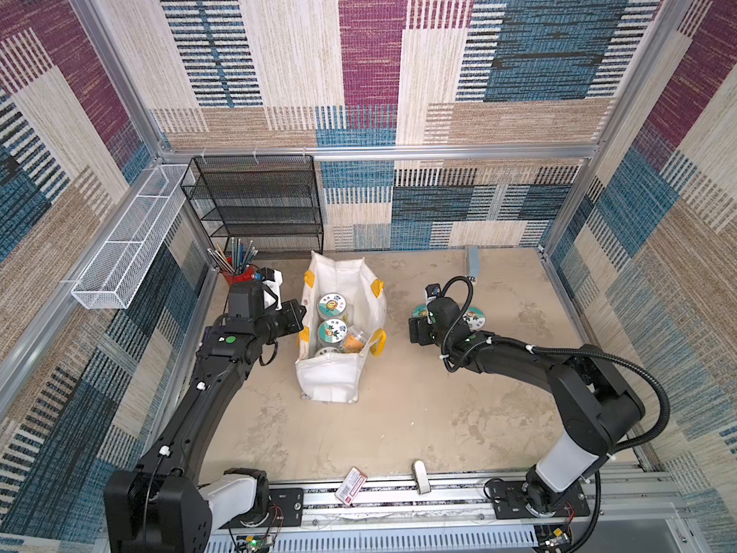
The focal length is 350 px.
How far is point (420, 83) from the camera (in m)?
0.83
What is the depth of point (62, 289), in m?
0.64
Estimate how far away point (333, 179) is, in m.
1.05
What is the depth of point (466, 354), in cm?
66.7
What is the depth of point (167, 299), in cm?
99.6
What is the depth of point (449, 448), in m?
0.83
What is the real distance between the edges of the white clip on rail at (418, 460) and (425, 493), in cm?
6.8
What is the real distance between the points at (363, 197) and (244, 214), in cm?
39.0
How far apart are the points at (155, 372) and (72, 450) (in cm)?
26.9
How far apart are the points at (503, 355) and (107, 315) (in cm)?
82.3
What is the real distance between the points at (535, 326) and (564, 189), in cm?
43.5
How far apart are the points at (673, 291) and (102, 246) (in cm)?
120.6
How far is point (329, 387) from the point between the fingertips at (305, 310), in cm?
22.0
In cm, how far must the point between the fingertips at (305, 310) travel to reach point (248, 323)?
22.0
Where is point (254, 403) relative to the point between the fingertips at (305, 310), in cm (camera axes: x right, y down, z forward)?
-14.7, 24.9, 9.0
